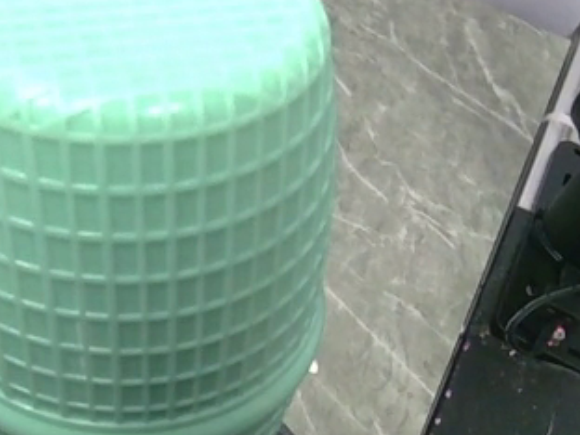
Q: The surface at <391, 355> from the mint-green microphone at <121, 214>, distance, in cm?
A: 44.1 centimeters
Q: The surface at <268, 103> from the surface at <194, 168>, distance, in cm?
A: 0.8 centimeters
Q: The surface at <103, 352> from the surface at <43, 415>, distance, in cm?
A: 1.1 centimeters
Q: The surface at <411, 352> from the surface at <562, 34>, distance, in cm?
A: 43.5 centimeters
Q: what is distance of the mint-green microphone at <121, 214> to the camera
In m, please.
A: 0.063 meters
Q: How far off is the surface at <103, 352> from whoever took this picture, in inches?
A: 2.8 inches
